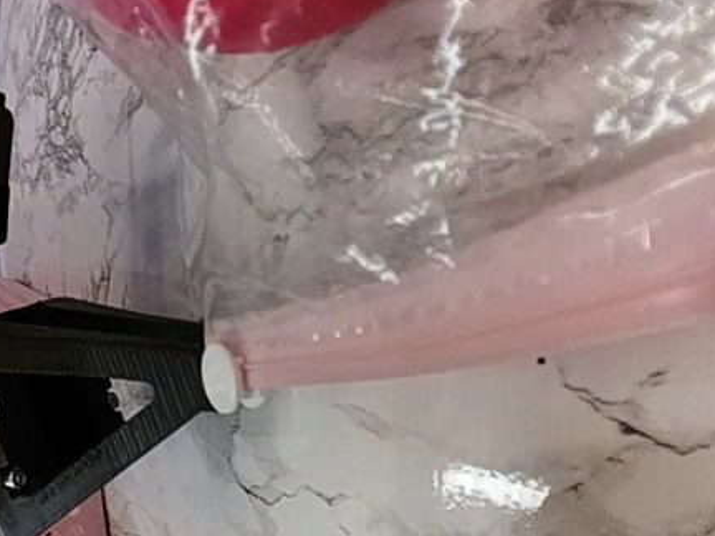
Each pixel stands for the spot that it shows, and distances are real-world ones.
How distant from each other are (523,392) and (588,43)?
0.063m

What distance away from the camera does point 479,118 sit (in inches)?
4.18

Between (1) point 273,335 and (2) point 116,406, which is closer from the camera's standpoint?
(1) point 273,335

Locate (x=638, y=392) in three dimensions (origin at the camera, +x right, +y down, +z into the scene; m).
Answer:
(0.047, 0.020, 0.086)

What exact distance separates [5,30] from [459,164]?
1.986 ft

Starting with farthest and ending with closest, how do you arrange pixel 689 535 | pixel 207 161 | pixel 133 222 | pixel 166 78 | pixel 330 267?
pixel 133 222 > pixel 166 78 > pixel 207 161 > pixel 330 267 > pixel 689 535

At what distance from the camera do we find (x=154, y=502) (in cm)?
23.9

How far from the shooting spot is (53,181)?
1.099 ft

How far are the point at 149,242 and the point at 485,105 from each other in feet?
0.520

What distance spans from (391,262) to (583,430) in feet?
0.179

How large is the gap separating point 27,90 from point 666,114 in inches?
18.49

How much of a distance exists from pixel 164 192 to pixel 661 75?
17.6cm

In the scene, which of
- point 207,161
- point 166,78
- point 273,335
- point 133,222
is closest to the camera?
point 273,335

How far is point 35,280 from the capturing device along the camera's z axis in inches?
15.43

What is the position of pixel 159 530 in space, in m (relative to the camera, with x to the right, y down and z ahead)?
(-0.092, 0.125, 0.239)

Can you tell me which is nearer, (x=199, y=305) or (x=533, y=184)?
(x=533, y=184)

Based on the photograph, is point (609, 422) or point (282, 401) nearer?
point (609, 422)

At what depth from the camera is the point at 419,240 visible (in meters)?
0.119

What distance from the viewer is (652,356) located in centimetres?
8.4

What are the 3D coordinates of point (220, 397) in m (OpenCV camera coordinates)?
(-0.031, 0.029, 0.124)

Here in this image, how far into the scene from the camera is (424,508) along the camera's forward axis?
120 mm

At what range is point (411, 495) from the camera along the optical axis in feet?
0.406

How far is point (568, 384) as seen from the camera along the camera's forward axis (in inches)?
3.76
